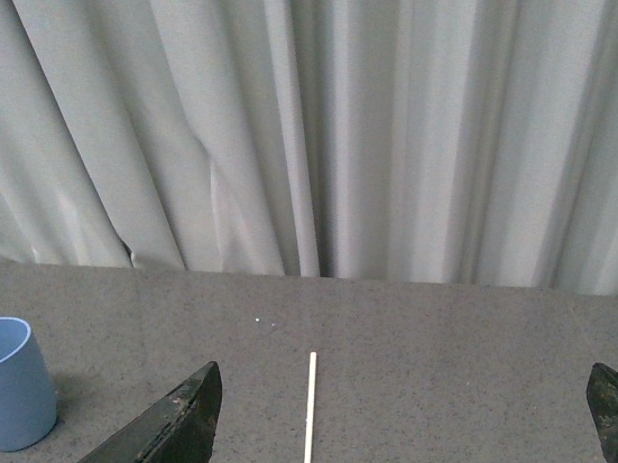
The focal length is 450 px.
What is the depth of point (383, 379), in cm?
49.3
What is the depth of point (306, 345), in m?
0.540
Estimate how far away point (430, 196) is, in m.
0.616
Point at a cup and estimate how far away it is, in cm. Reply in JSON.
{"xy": [28, 409], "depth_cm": 39.6}
